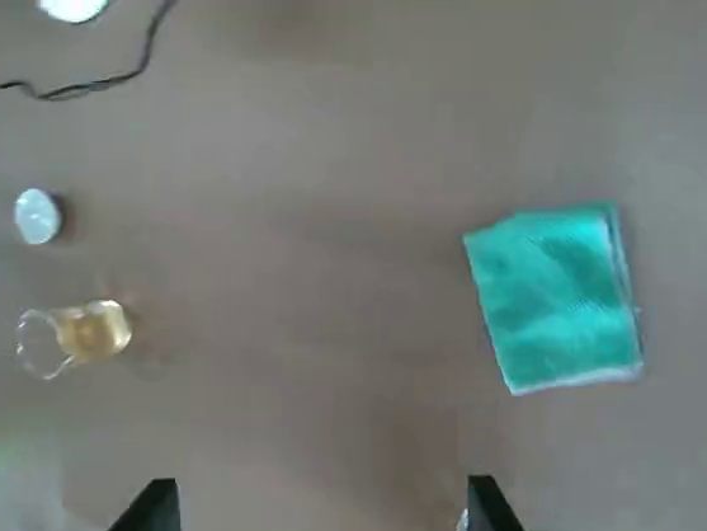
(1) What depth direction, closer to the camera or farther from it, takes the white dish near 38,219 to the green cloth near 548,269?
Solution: Closer
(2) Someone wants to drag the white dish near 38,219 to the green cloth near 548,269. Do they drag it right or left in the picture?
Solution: Right
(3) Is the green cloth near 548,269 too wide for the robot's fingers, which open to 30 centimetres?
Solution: No
